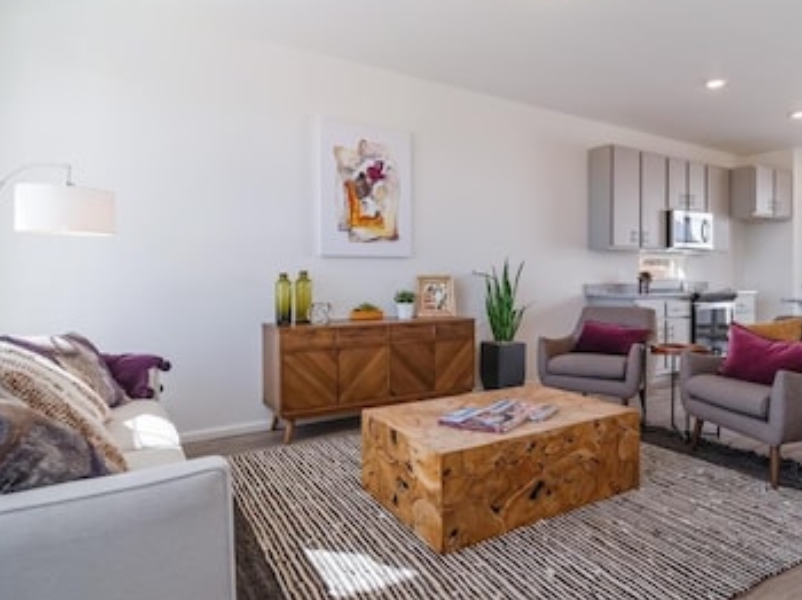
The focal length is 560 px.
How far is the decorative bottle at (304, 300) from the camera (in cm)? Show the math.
Opposite edges: (302, 269), (304, 324)
Real size: about 36.4 cm
Size in pixels = sqrt((304 - 302)^2 + (324 - 269)^2) = 55 px
Depth = focal length * real size / size in pixels = 560 * 36.4 / 55 = 370.6 cm
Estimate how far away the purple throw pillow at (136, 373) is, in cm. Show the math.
Opposite edges: (101, 363), (171, 363)
Real size: about 34.6 cm
Size in pixels = 171 - 101 = 70 px
Depth = focal length * real size / size in pixels = 560 * 34.6 / 70 = 276.8 cm
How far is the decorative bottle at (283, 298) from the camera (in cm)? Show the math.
Opposite edges: (283, 271), (283, 325)
Real size: about 35.3 cm
Size in pixels = 325 - 271 = 54 px
Depth = focal length * real size / size in pixels = 560 * 35.3 / 54 = 366.1 cm
